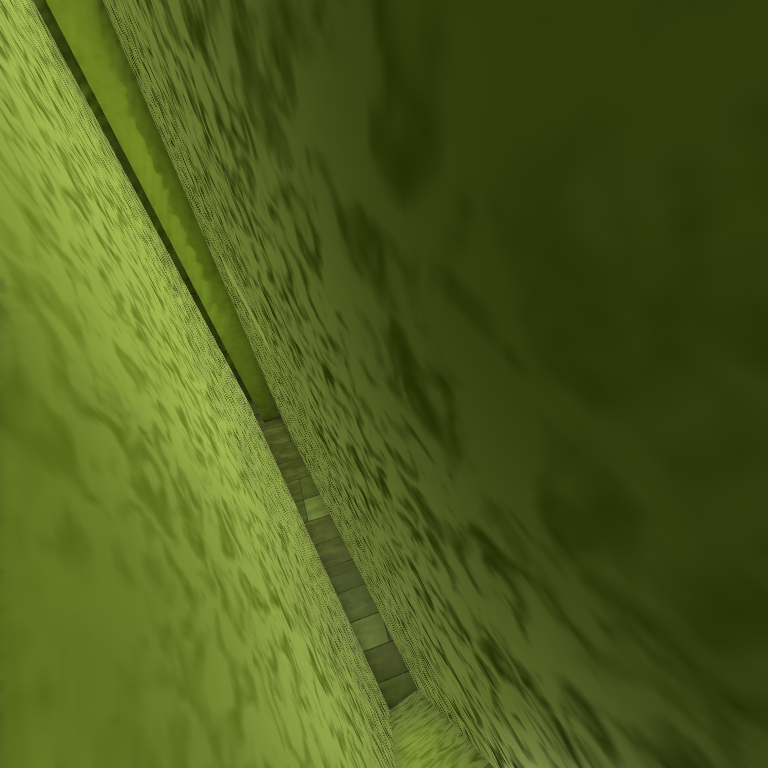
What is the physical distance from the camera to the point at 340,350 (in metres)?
0.247

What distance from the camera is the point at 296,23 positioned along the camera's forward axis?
0.385 feet

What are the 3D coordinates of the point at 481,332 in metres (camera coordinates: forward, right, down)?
(0.101, 0.024, -0.013)

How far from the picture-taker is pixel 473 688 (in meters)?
0.348

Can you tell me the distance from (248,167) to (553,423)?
0.835ft

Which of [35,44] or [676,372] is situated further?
[35,44]

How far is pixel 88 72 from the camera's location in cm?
83.5

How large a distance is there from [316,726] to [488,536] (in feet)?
0.838

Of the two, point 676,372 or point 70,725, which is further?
point 70,725

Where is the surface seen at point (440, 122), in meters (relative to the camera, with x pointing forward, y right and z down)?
(0.081, 0.011, -0.053)

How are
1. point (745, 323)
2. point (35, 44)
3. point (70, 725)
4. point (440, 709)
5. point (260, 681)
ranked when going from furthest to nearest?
point (440, 709) > point (35, 44) > point (260, 681) > point (70, 725) > point (745, 323)

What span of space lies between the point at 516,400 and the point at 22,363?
16.1 centimetres

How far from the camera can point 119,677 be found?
11.0 centimetres

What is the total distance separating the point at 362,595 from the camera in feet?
5.403

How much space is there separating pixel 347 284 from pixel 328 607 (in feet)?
3.074

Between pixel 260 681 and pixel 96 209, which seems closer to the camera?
pixel 260 681

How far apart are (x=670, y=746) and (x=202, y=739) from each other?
0.142 meters

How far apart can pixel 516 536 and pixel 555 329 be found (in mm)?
84

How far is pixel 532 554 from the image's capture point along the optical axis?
129 millimetres

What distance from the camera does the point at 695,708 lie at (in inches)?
3.50

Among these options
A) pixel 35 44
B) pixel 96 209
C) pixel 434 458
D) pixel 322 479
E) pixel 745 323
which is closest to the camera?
pixel 745 323

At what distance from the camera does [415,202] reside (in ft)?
0.335

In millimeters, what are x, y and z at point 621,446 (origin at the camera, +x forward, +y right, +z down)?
(75, 44, 12)
